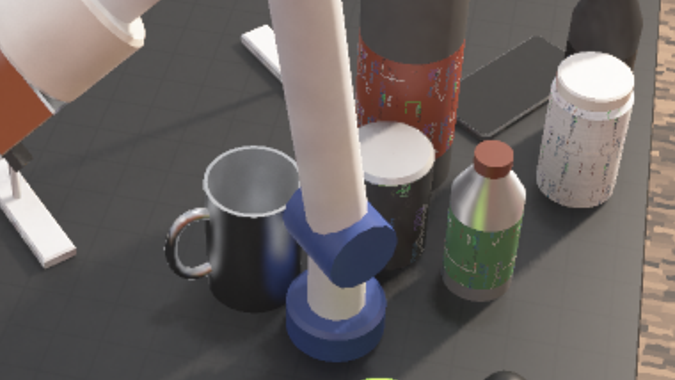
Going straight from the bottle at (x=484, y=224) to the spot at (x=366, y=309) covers 0.1 metres.
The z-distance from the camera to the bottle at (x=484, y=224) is 1.2 metres.
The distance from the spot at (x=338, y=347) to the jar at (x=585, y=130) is 0.3 metres.
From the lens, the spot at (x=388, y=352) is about 1.2 metres away.
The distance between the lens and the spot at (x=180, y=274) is 1.2 metres.
